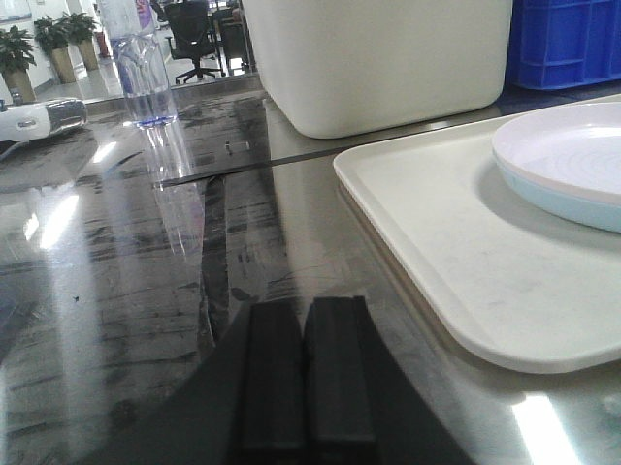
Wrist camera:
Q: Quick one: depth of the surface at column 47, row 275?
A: About 31 cm.
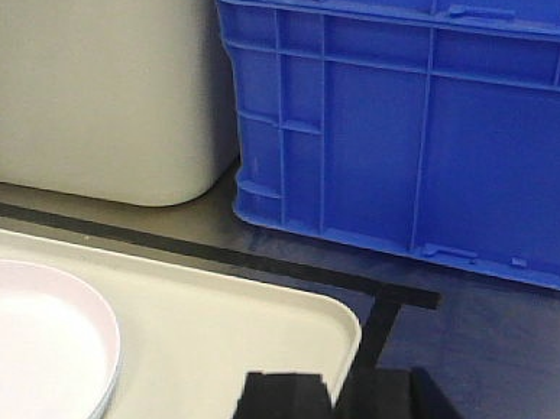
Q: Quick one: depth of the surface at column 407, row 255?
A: About 47 cm.
